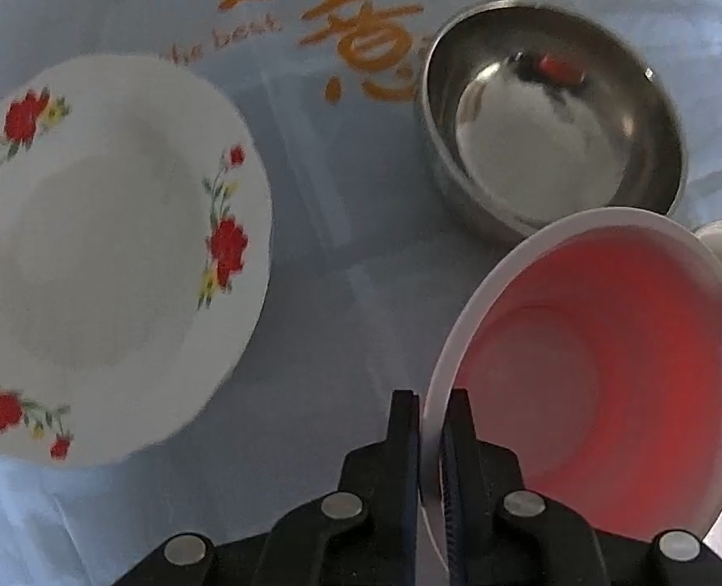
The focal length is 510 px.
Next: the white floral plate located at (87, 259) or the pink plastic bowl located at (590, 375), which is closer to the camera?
the pink plastic bowl
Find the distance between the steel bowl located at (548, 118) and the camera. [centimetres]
approx. 22.8 cm
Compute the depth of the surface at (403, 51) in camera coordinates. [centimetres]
approx. 25.9 cm
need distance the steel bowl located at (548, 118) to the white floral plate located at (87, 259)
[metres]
approx. 0.233 m
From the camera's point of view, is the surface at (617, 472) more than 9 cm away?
yes
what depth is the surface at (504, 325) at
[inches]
approx. 6.6 in
